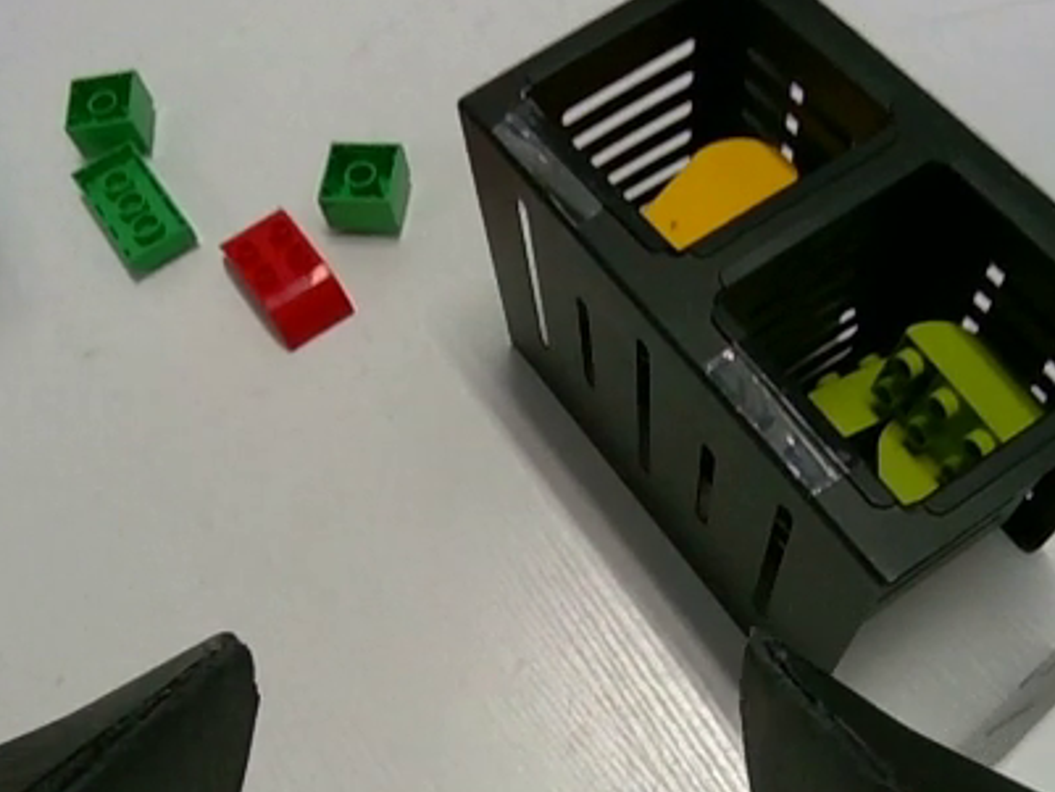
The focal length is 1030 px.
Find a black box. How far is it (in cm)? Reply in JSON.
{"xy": [687, 353], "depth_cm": 26.2}
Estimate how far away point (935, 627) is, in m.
0.360
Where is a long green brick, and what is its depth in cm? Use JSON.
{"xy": [146, 227], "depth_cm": 45.6}
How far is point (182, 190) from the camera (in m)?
0.471
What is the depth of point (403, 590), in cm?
38.4
